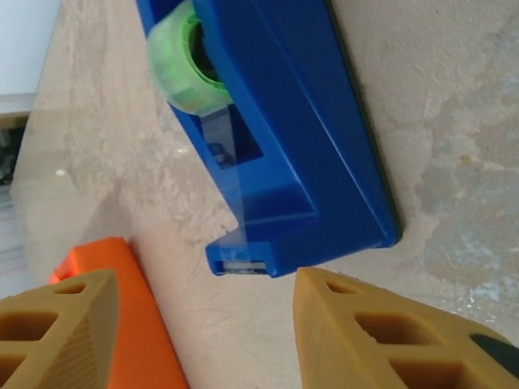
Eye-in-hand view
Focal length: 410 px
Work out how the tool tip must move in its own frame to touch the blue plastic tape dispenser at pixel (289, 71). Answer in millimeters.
31 right, 27 up, 83 forward
